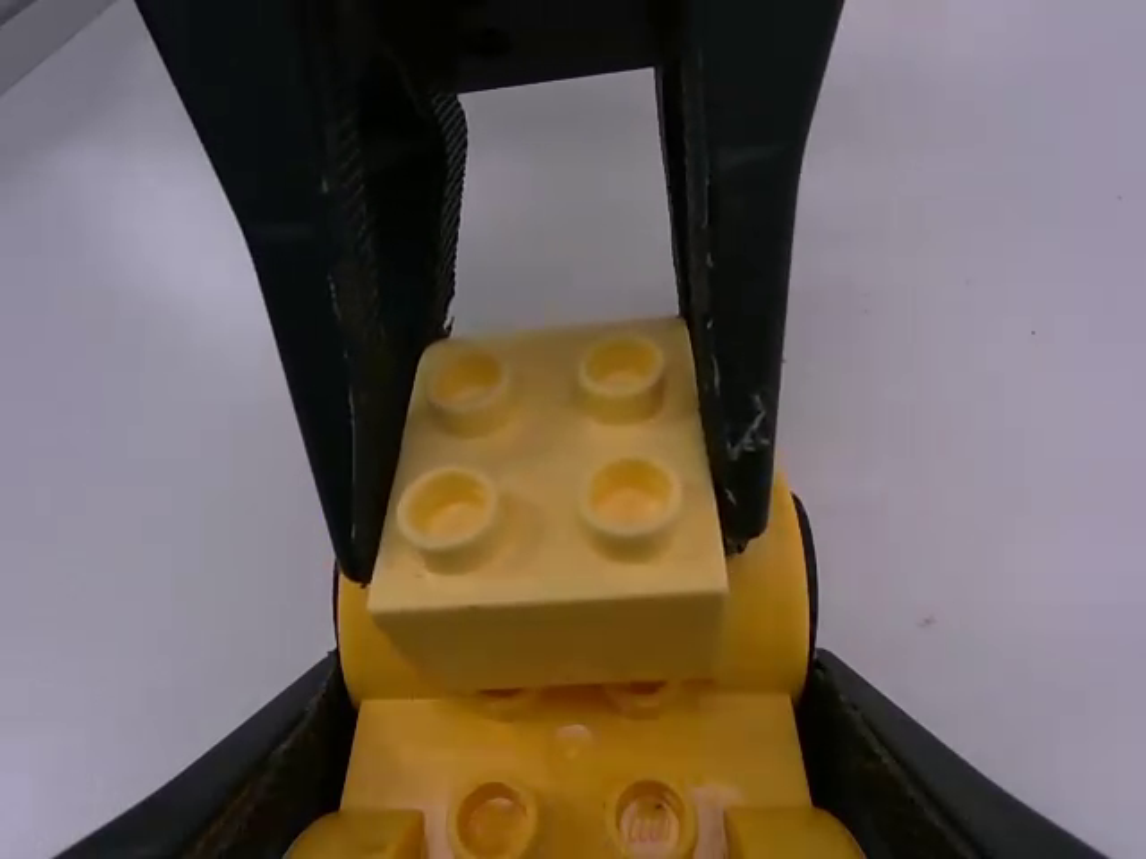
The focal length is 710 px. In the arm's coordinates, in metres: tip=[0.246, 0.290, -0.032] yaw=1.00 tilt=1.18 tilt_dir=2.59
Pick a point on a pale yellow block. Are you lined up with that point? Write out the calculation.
Pale yellow block: at (552, 510)
Where the gripper would land if lowered vertically: (580, 695)
Offset right in the image: about -0.001 m
Offset up in the image: about 0.003 m
Image right, in the arm's axes = (cos(yaw), sin(yaw)) = (cos(1.00), sin(1.00)) = (0.540, 0.841)
Image up, in the arm's axes = (-sin(yaw), cos(yaw)) = (-0.841, 0.540)
Move = offset right * image right + offset up * image up = -0.001 * (0.540, 0.841) + 0.003 * (-0.841, 0.540) = (-0.003, 0.001) m
Target = tip + move = (0.246, 0.290) + (-0.003, 0.001) = (0.243, 0.291) m
Distance to move = sqrt((-0.003)^2 + 0.001^2) = 0.003 m
Lined up (within 0.02 m)? 0.003 < 0.02, so yes
